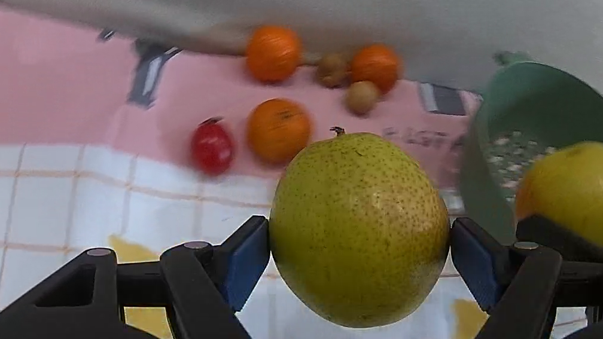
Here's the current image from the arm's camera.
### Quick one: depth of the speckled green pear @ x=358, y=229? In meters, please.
The camera is separated from the speckled green pear @ x=358, y=229 by 0.115 m.

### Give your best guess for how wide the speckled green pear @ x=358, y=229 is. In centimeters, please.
The real width of the speckled green pear @ x=358, y=229 is roughly 5.7 cm.

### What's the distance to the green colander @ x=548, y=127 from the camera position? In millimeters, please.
The distance from the camera to the green colander @ x=548, y=127 is 386 mm.

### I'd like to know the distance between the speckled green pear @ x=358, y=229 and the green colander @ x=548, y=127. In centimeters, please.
A straight line from the speckled green pear @ x=358, y=229 to the green colander @ x=548, y=127 would be 32.1 cm long.

